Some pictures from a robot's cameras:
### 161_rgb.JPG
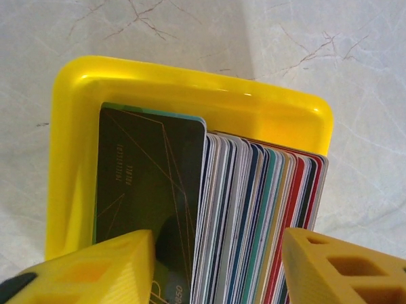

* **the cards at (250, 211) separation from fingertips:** 0.7in
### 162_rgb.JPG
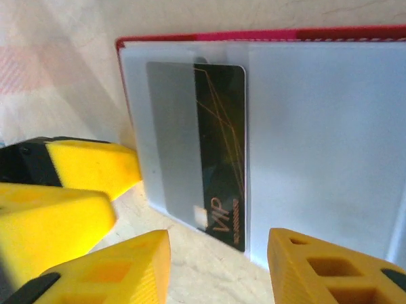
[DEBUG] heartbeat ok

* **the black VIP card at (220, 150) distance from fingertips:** 1.4in
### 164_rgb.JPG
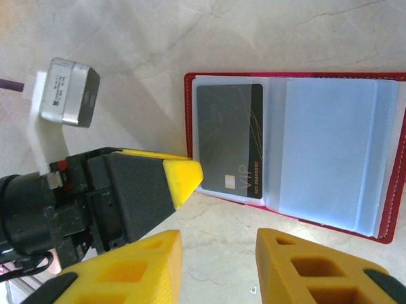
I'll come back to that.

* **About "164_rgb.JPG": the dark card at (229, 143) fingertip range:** 4.5in
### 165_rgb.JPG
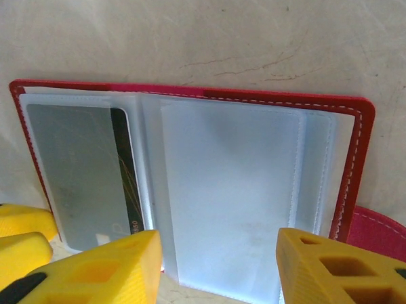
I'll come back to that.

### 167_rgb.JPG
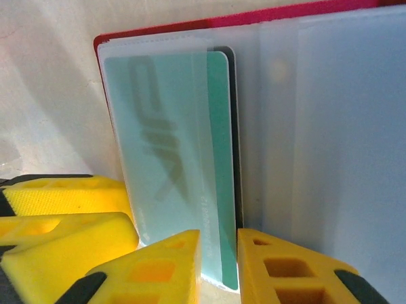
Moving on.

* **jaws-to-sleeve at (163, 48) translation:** Left: 0.7in, up: 2.5in and forward: 0.7in
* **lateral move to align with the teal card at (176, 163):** Left: 0.6in
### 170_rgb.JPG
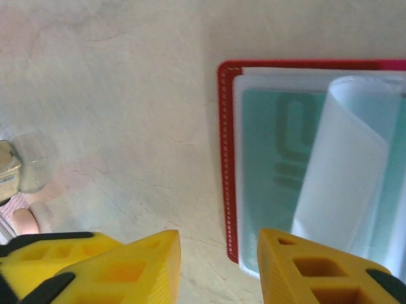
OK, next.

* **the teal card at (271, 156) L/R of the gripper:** Right
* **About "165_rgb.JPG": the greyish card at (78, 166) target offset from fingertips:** Left: 2.6in, up: 0.2in and forward: 1.6in
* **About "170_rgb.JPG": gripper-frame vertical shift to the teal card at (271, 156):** Up: 0.7in
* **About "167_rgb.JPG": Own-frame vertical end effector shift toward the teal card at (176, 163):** Up
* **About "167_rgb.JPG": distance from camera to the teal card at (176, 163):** 3.7in
